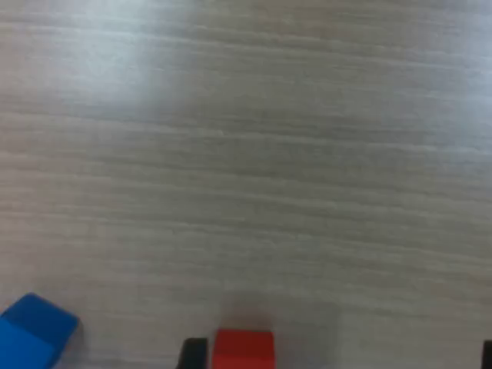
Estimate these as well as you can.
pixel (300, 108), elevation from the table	0.0cm
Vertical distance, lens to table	20.2cm
